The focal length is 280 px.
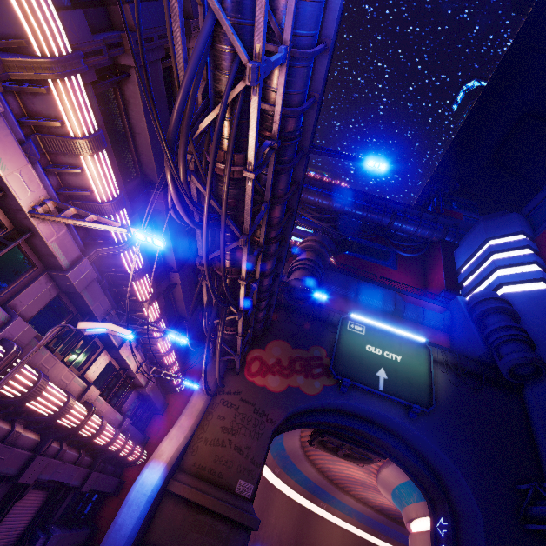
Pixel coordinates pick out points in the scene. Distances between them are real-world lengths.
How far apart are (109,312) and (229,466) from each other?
40.2 ft

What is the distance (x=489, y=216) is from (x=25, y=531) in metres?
49.2

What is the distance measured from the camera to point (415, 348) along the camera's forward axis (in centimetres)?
2258

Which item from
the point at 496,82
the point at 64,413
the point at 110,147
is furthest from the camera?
the point at 496,82

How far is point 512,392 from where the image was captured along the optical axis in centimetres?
2178

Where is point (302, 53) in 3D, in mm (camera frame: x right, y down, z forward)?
(822, -6176, 7824)

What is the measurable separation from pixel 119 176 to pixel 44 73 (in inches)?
135

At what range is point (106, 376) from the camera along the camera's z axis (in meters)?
13.1

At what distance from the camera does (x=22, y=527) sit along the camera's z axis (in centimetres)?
1072

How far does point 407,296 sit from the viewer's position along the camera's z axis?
29.7 m

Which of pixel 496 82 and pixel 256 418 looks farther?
pixel 496 82

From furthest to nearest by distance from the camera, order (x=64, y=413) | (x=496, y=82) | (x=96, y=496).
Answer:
(x=496, y=82)
(x=96, y=496)
(x=64, y=413)

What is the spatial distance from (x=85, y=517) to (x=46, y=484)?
703 cm

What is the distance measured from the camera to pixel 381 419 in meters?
20.4

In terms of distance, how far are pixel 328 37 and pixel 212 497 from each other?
21.2 meters

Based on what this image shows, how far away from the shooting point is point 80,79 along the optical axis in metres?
6.24

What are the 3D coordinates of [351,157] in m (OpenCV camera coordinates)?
(3.27, -4.79, 11.54)

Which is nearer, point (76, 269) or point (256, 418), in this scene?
point (76, 269)

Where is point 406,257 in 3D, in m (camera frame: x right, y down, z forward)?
(22.38, -2.54, 46.48)

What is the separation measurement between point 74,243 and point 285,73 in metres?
7.78

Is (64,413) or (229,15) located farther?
(64,413)

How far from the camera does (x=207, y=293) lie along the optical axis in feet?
44.9

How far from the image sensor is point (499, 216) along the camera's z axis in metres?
34.7
